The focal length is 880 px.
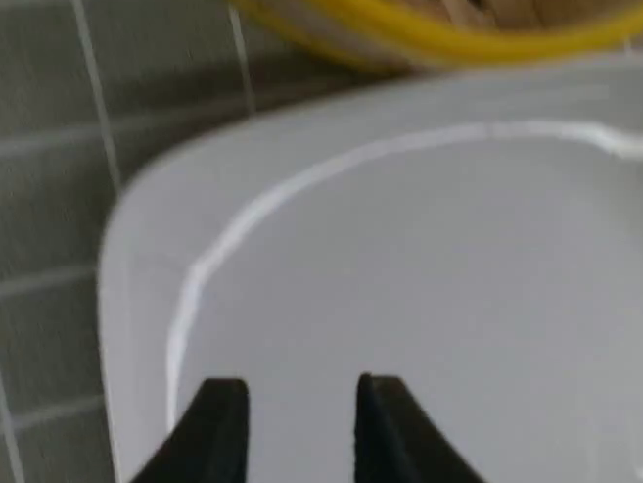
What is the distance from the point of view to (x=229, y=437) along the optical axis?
9.8 cm

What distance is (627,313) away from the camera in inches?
13.61

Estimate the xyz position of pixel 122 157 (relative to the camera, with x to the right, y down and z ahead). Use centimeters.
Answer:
(-6.4, -2.7, 28.0)

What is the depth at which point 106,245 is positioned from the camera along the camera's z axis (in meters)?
0.25

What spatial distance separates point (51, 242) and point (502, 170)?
0.16 meters

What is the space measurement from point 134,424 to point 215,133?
0.309 ft

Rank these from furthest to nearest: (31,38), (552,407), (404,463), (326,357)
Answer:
1. (552,407)
2. (326,357)
3. (31,38)
4. (404,463)

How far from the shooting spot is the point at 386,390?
0.11 metres

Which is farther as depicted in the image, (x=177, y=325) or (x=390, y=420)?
(x=177, y=325)

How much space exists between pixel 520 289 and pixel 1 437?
18.5cm

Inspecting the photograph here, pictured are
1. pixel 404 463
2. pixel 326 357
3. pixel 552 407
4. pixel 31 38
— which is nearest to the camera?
pixel 404 463

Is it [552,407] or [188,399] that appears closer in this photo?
[188,399]

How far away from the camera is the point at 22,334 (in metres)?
0.28

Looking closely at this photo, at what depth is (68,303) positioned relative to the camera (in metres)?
0.28

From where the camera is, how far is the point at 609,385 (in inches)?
13.53

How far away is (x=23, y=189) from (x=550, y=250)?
0.19 metres

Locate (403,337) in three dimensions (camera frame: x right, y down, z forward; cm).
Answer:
(2.8, 3.3, 31.0)

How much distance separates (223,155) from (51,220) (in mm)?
58

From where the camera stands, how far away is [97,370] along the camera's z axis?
285 mm

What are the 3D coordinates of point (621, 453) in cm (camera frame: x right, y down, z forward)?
(11.4, 8.0, 34.8)

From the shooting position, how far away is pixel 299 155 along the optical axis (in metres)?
0.29

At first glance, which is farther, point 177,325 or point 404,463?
point 177,325

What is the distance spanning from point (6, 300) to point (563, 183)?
0.20 m
